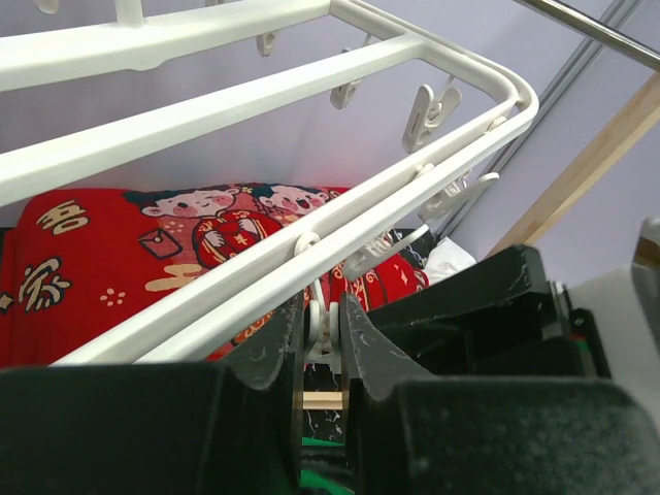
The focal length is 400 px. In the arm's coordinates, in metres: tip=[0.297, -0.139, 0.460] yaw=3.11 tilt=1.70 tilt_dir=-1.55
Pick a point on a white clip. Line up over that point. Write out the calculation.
White clip: pixel (431, 110)
Where the gripper would land: (326, 303)
Error right in the image ≈ 0.053 m
Error up in the image ≈ 0.140 m
Image right, in the arm's axes = (cos(yaw), sin(yaw)) = (cos(3.11), sin(3.11)) = (-1.000, 0.032)
Image up, in the arm's axes = (-sin(yaw), cos(yaw)) = (-0.032, -1.000)
Move = error right · image right + error up · image up = 0.053 · (-1.000, 0.032) + 0.140 · (-0.032, -1.000) = (-0.057, -0.138) m
Target = tip + move = (0.297, -0.139) + (-0.057, -0.138) = (0.240, -0.277) m
Length of the move = √((-0.057)² + (-0.138)²) = 0.149 m
Lined up already (within 0.02 m)? 0.149 ≥ 0.02, so no
